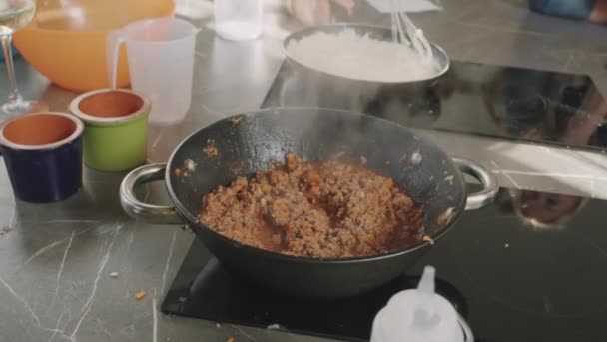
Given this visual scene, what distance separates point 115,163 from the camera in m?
1.09

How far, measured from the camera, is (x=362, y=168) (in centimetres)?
105

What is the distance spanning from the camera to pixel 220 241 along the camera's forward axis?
28.1 inches

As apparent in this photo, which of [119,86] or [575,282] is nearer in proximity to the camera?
[575,282]

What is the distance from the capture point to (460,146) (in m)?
1.26

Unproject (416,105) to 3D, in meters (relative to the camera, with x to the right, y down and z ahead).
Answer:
(0.26, -0.15, 1.36)

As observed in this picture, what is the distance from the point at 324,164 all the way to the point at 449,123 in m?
0.39

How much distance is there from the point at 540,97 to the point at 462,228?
0.61 m

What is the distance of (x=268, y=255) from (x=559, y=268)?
0.50 metres

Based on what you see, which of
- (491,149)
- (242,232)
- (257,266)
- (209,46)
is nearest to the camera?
(257,266)

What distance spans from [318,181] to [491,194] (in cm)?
28

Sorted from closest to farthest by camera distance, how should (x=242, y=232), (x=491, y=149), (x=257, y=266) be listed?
(x=257, y=266), (x=242, y=232), (x=491, y=149)

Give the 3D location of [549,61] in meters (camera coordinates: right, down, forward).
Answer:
(0.69, -0.31, 1.68)

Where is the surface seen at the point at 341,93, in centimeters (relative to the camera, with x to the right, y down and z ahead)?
(8, -16, 127)

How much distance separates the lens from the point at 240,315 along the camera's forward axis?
0.80 meters

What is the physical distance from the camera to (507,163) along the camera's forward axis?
48.0 inches

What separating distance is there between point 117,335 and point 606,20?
1.80 meters

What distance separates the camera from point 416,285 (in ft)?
2.85

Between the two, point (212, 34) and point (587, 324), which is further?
point (212, 34)

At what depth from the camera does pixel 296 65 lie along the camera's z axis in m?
1.29

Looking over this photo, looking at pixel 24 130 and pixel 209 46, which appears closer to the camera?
pixel 24 130

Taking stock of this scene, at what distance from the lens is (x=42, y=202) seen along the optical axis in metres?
1.00

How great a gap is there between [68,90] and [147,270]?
2.11 feet
